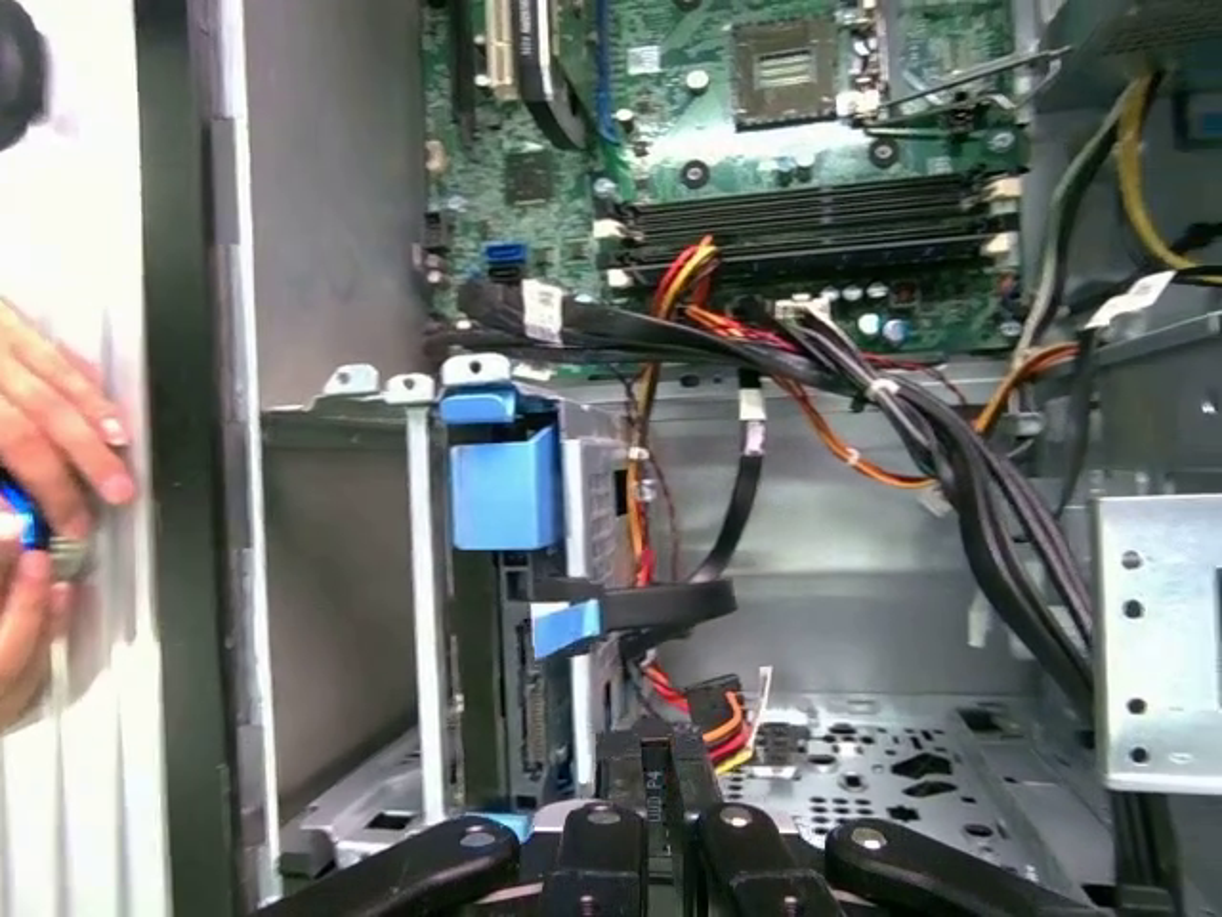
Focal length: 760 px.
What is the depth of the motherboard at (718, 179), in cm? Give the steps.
Physical size ≈ 23.9 cm
Opposite edges: (428, 179), (1018, 179)
Size in the image = 1018 - 428 = 590 px
Depth = focal length * physical size / size in the image = 760 * 23.9 / 590 = 30.8 cm
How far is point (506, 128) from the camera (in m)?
0.330
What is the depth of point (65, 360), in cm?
39.0
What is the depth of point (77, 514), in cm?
38.2
